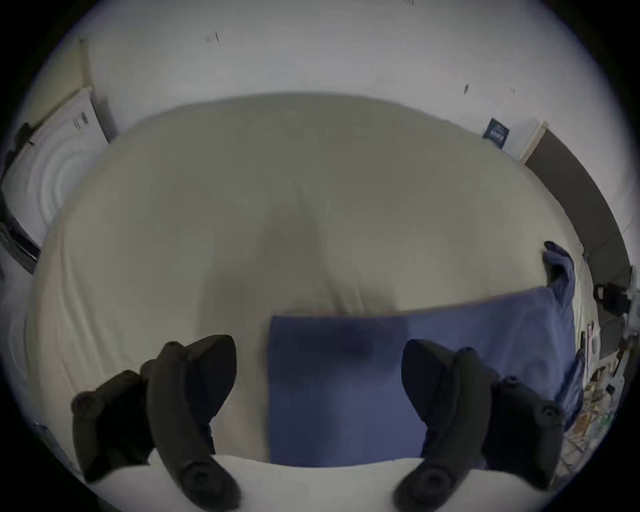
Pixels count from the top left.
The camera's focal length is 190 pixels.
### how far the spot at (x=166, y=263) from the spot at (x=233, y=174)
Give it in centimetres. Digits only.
12.6

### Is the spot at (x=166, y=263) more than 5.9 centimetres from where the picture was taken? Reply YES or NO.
YES

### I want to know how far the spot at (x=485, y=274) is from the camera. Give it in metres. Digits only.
0.158

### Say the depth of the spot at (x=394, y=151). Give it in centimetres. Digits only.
26.1

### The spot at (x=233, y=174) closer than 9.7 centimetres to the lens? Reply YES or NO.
NO

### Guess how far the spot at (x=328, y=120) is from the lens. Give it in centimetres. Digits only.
31.1

